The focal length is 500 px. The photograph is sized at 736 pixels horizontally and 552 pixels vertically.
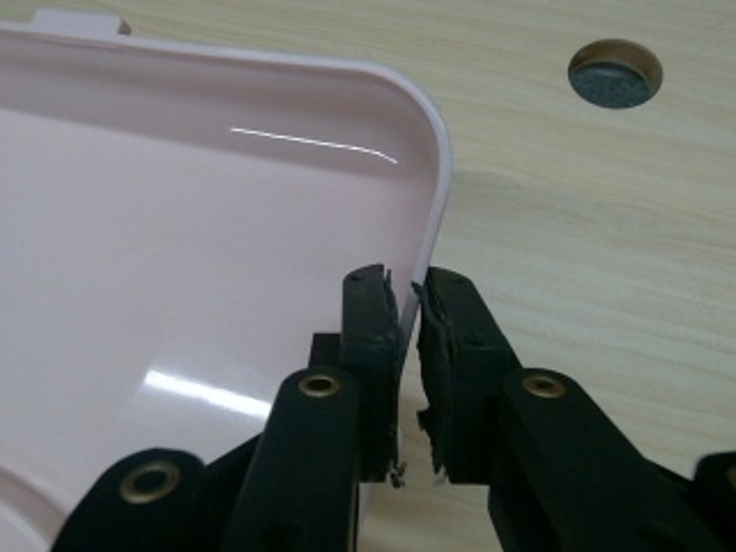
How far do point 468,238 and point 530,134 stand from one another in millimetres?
71

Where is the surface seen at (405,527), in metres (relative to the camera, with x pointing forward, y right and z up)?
(0.216, 0.016, -0.109)

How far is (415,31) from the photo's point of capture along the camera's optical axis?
31.4cm

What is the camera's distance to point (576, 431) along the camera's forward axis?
61 mm

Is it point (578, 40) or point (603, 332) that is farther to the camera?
point (578, 40)

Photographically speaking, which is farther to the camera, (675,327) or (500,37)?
(500,37)

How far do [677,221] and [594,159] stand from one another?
5.1 centimetres

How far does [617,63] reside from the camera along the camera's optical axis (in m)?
0.301

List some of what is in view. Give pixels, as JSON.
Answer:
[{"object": "glossy pink plastic lid", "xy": [136, 231]}]

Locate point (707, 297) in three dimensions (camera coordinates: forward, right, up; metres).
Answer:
(0.234, 0.158, -0.010)

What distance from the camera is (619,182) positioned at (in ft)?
0.852

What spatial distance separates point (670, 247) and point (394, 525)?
0.185 meters

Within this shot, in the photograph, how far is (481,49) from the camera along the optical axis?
30.2 centimetres

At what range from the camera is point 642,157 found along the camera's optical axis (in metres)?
0.263

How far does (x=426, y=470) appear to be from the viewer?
0.731 ft

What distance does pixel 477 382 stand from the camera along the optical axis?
7.6 cm

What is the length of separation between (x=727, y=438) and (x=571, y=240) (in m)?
0.108
